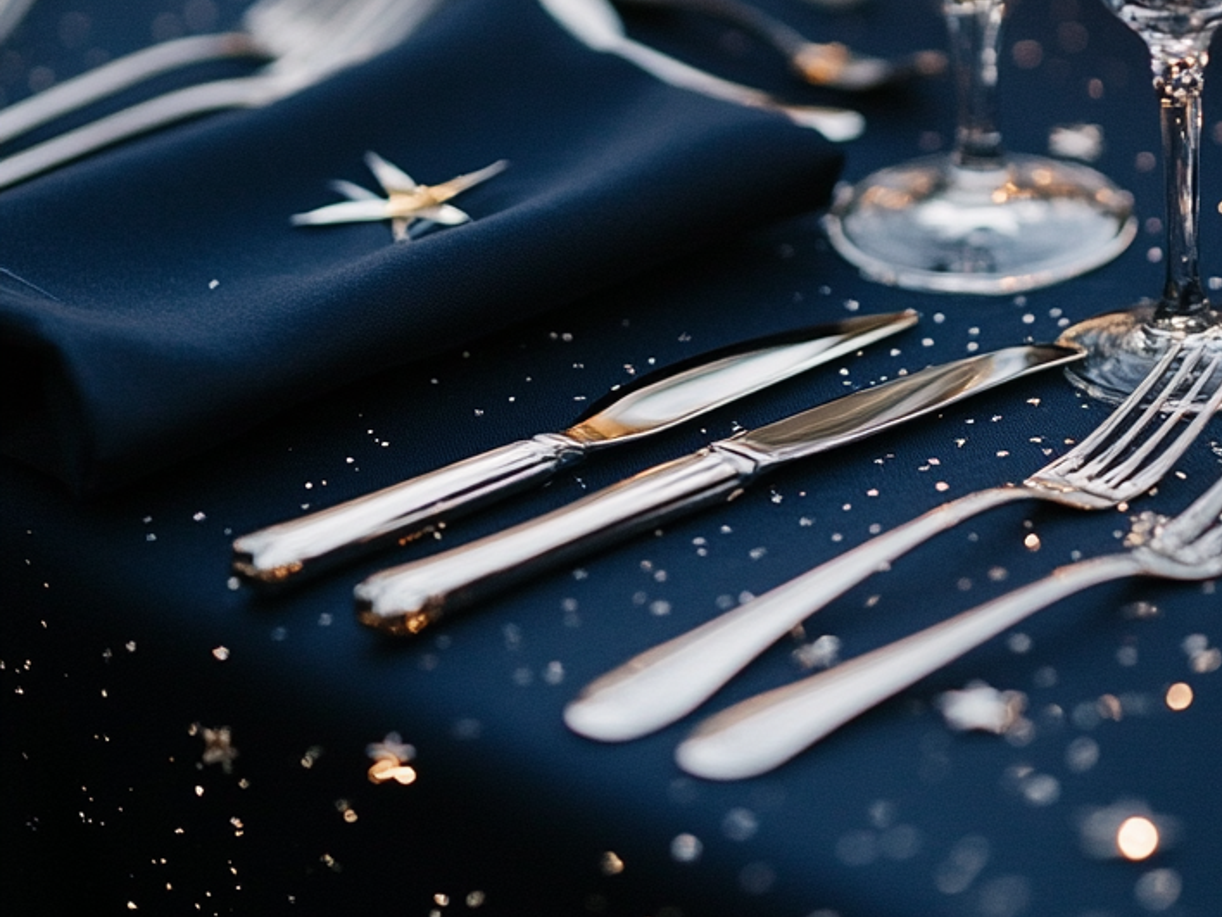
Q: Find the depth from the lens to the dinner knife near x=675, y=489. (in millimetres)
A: around 705 millimetres
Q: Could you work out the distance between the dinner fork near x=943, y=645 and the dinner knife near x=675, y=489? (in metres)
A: around 0.071 metres
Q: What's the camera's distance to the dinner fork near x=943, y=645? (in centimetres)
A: around 65.9 centimetres
